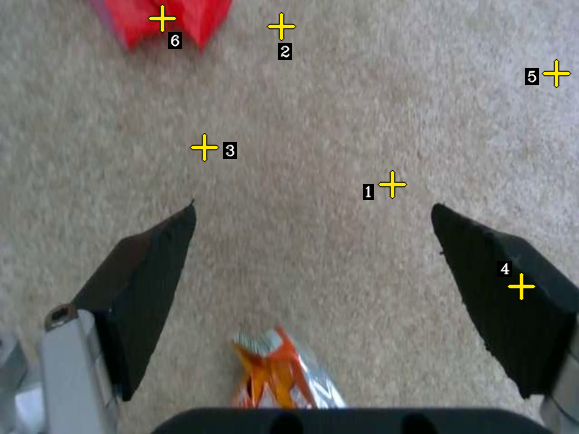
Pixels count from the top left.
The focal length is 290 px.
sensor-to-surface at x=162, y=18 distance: 20.6 centimetres
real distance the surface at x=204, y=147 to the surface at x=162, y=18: 7.4 centimetres
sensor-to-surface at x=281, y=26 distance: 25.3 centimetres
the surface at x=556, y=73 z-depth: 34.7 centimetres
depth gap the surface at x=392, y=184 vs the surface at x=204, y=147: 3.7 centimetres
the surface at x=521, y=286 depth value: 8.0 centimetres
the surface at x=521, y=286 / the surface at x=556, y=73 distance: 39.5 centimetres
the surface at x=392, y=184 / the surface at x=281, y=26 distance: 14.0 centimetres
